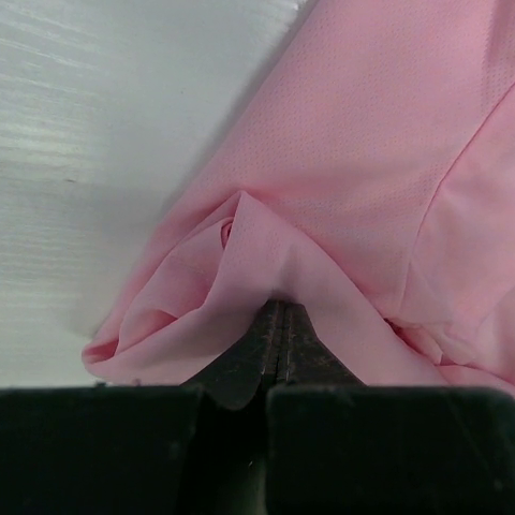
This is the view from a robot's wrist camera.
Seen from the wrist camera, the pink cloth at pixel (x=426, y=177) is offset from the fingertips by 2.0 inches right.
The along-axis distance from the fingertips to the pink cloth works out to 1.5 inches.
